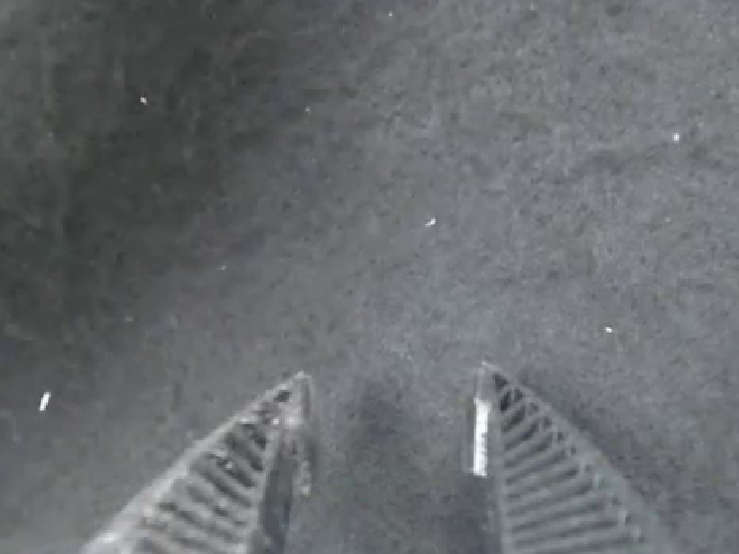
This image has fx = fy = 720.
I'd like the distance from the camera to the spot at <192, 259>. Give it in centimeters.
The depth is 13.4 centimeters.
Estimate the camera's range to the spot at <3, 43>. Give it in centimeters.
Somewhere near 13.6 centimeters.
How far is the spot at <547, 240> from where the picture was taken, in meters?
Approximately 0.136 meters.
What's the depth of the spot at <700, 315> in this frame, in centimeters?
The depth is 13.5 centimeters.
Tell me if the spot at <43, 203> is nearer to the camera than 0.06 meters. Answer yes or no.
no
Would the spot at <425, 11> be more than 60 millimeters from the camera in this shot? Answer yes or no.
yes
